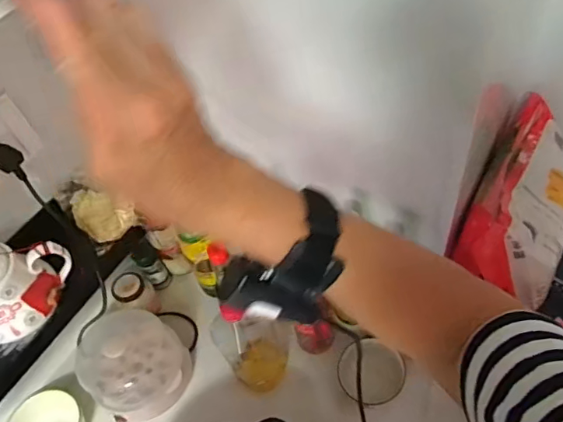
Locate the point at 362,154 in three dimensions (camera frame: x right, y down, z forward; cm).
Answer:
(10.9, -7.4, 64.3)

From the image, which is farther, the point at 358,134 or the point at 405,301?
the point at 358,134

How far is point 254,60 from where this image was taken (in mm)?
612

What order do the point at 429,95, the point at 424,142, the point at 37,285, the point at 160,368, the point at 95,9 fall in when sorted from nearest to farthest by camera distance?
the point at 95,9, the point at 429,95, the point at 424,142, the point at 37,285, the point at 160,368

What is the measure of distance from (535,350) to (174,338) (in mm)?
666

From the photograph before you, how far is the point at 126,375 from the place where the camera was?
0.825 metres

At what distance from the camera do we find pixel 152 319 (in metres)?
0.832

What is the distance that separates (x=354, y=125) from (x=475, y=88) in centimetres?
17.3

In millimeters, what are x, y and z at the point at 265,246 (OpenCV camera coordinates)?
(-8, 22, 300)

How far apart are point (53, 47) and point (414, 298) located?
0.241 m

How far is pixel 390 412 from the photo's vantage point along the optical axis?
0.720 meters

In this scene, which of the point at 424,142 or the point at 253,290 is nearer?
the point at 253,290

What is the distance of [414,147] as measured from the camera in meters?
0.586

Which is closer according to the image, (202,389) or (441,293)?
(441,293)

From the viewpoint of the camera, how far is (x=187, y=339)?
88.9 cm

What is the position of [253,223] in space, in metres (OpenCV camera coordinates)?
(-0.016, 0.008, 0.296)

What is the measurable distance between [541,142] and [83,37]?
760mm

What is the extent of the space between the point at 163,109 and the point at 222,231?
7.8cm

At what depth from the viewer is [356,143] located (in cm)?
63.6

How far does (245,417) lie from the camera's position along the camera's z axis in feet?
2.785

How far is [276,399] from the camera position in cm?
84.7

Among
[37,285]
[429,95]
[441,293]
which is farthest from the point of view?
[37,285]

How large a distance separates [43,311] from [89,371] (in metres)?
0.206
